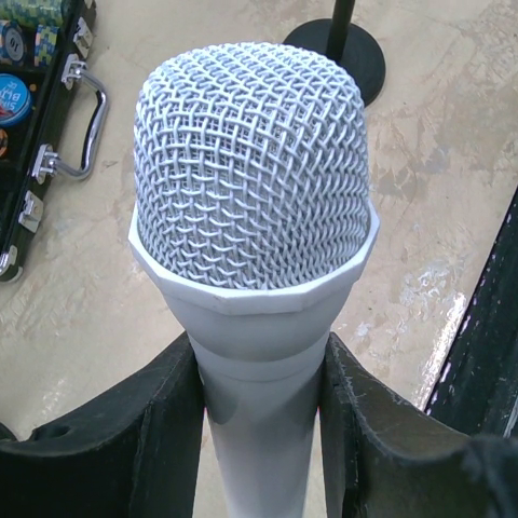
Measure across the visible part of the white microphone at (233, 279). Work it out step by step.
Actual span ≈ 3.6 cm
Edges: (149, 276), (352, 284)
Span in pixels = √((352 - 149)² + (284 - 276)²) = 203 px
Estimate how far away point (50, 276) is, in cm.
39.1
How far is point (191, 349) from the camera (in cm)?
11.9
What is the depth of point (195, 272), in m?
0.078
